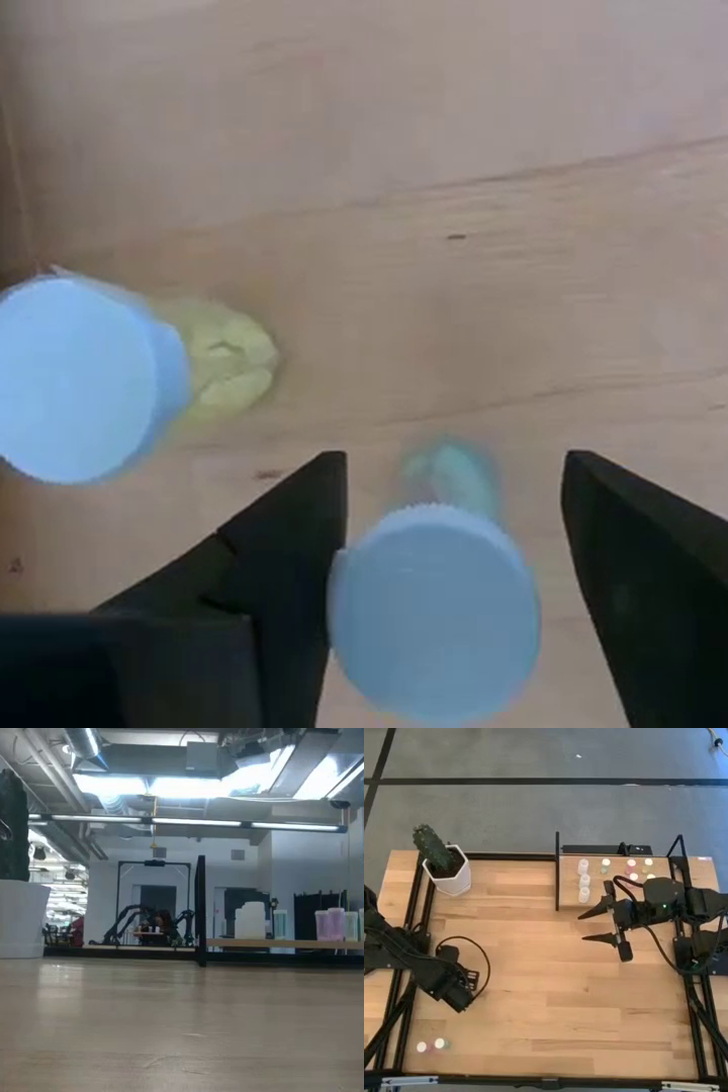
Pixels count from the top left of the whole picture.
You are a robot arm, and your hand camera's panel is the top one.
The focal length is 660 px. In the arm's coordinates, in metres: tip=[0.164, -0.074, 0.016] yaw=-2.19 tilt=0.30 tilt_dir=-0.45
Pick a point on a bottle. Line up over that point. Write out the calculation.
Bottle: at (437, 605)
Going straight down, the gripper lands at: (446, 484)
Error right in the picture ~ -0.001 m
Error up in the picture ~ -0.007 m
Picture right, in the arm's axes = (cos(yaw), sin(yaw)) = (cos(-2.19), sin(-2.19)) = (-0.580, -0.814)
Picture up, in the arm's axes = (-sin(yaw), cos(yaw)) = (0.814, -0.580)
Move = error right * picture right + error up * picture up = -0.001 * (-0.580, -0.814) + (-0.007) * (0.814, -0.580) = (-0.005, 0.005) m
Target = tip + move = (0.164, -0.074) + (-0.005, 0.005) = (0.159, -0.069) m
Length of the move = sqrt((-0.005)**2 + 0.005**2) = 0.007 m
Lined up before the move (within 0.02 m)? 0.007 < 0.02, so yes
